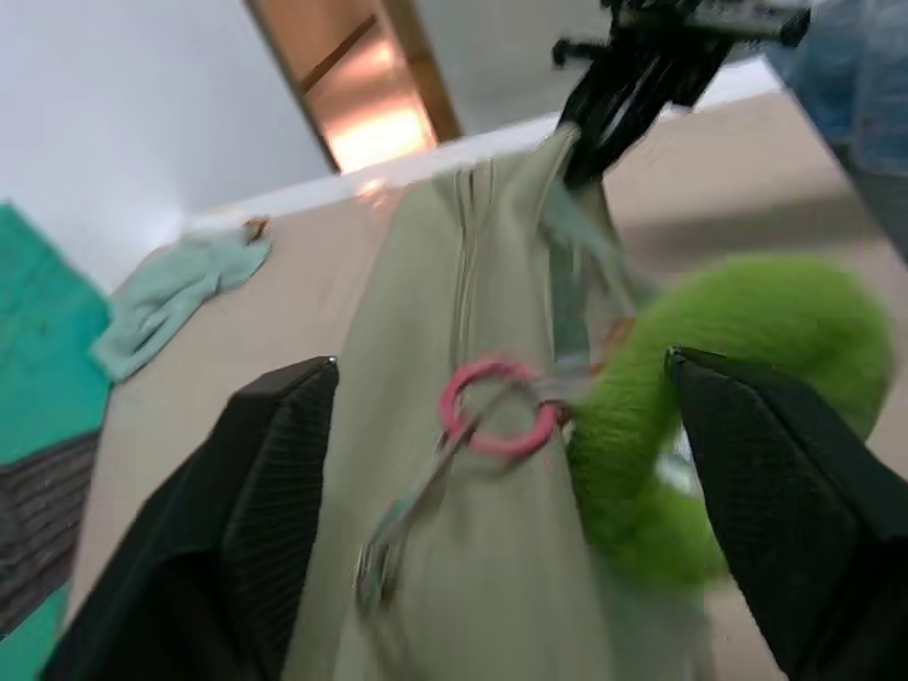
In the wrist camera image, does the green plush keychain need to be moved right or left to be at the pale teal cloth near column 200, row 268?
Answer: left
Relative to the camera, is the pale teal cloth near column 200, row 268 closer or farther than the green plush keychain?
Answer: farther
